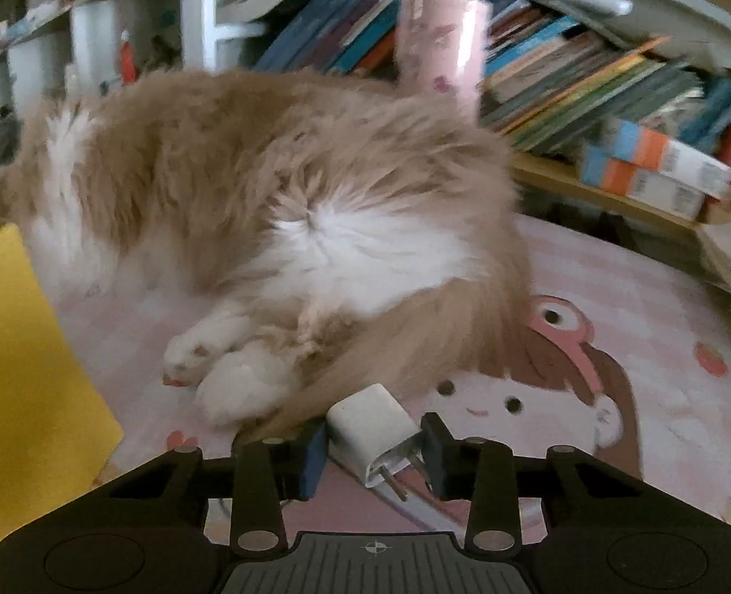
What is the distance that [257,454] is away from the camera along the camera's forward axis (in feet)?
0.288

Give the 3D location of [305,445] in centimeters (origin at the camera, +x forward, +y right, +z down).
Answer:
(10.4, -1.7, 4.0)

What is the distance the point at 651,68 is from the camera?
30.6 centimetres

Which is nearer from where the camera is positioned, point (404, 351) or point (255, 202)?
point (404, 351)

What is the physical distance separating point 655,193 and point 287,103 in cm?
37.0

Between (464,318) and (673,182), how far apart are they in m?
0.329

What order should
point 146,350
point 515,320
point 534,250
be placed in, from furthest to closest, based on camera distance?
point 534,250, point 515,320, point 146,350

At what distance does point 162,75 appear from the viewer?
28.6cm

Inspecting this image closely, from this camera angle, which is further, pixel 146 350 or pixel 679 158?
pixel 679 158

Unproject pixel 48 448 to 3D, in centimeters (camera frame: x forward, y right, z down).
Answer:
(11.7, -13.0, 5.8)

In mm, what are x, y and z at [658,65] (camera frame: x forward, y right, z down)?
(301, 319, -267)

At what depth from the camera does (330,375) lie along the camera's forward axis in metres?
0.165

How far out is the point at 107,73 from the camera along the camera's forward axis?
2.059ft

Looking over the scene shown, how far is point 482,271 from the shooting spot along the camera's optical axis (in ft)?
0.718

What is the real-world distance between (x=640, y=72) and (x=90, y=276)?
22.00 inches

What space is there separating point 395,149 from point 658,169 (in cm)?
30.0

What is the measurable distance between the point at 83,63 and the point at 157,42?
0.558 ft

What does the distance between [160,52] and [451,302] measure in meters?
0.786

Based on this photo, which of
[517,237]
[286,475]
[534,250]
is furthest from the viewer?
[534,250]

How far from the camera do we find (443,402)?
0.640ft

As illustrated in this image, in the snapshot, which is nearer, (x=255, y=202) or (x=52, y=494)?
(x=52, y=494)

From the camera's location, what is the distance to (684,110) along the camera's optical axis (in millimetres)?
311

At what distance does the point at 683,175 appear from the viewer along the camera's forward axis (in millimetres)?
308
